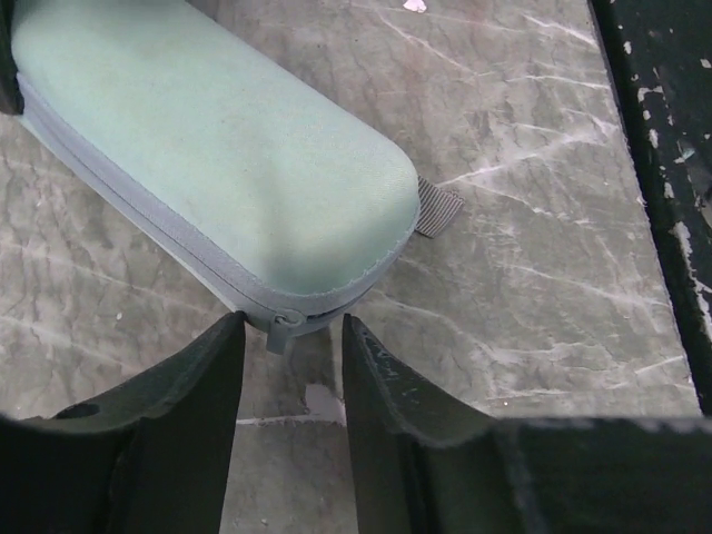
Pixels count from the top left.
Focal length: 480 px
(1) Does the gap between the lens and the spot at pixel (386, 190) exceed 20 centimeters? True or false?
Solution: false
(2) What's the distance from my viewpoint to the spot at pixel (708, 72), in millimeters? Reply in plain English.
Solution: The spot at pixel (708, 72) has a depth from the camera of 206 millimeters.
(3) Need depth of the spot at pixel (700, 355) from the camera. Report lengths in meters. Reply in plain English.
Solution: The camera is separated from the spot at pixel (700, 355) by 0.178 meters.
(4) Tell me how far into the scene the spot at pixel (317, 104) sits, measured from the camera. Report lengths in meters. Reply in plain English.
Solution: The spot at pixel (317, 104) sits 0.149 meters from the camera.
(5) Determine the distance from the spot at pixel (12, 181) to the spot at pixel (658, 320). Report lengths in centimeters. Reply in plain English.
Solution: From the spot at pixel (12, 181) to the spot at pixel (658, 320) it is 26.4 centimeters.
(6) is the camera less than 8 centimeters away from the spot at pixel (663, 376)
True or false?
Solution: false
